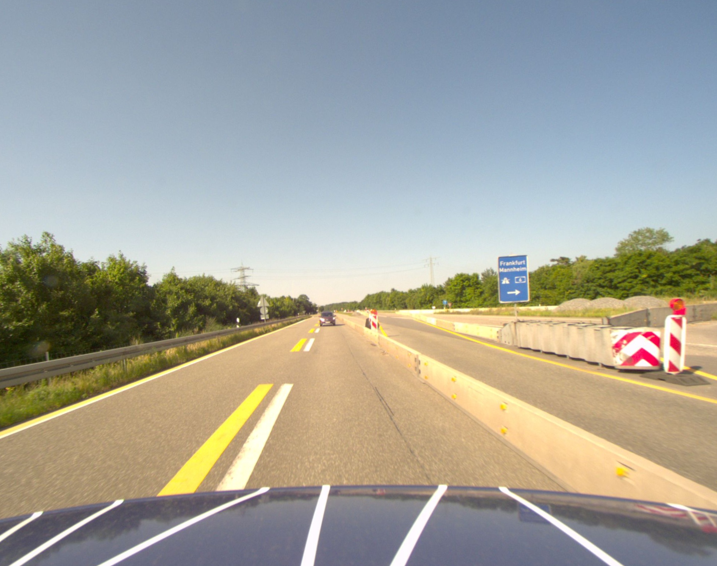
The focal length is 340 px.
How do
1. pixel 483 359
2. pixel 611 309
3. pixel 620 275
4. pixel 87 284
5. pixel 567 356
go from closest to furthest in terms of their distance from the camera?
pixel 567 356, pixel 483 359, pixel 87 284, pixel 611 309, pixel 620 275

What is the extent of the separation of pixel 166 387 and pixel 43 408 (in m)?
2.26

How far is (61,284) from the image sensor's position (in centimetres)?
1203

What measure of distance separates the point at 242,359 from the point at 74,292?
699cm

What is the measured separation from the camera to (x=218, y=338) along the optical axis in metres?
15.7

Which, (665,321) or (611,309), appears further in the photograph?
(611,309)

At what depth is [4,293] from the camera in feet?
33.4

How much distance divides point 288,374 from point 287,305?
229 feet

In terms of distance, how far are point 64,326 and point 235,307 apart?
21450mm

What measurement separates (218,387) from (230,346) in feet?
31.3

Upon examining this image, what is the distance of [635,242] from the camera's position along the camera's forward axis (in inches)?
2290

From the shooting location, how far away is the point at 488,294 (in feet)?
245

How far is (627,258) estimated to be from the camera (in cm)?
5572

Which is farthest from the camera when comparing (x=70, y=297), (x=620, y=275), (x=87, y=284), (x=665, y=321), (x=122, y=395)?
(x=620, y=275)

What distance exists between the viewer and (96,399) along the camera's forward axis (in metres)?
6.57

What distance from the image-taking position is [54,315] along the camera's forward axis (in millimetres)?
11418

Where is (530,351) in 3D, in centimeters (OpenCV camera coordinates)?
(526, 218, 1117)

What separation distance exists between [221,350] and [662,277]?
201 ft

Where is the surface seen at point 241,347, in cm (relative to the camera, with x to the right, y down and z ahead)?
(-578, 315, 1612)

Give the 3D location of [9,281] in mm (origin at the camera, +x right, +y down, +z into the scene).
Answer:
(-12008, -61, 10766)

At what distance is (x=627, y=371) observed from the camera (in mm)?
7386

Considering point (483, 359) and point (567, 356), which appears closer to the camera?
point (567, 356)

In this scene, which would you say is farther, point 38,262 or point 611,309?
point 611,309
